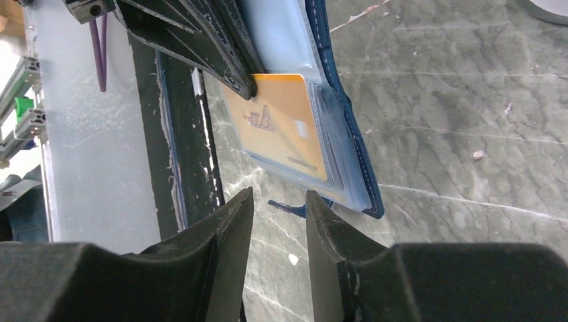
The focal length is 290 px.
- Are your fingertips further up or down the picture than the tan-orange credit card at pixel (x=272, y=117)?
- Down.
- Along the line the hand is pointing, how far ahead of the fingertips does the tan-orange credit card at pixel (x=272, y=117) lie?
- 33 millimetres.
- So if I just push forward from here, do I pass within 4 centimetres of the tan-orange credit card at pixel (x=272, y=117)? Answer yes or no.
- Yes.
